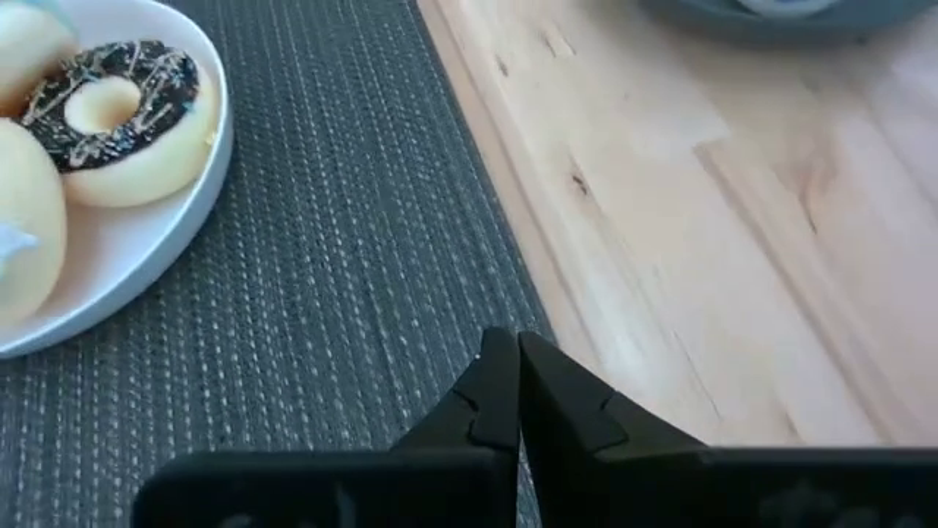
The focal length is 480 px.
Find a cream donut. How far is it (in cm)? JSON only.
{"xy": [31, 182], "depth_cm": 16.9}
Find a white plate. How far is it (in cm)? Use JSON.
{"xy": [128, 242], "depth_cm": 20.6}
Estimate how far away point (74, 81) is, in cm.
20.7
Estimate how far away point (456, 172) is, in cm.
21.2
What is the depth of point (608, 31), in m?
0.239
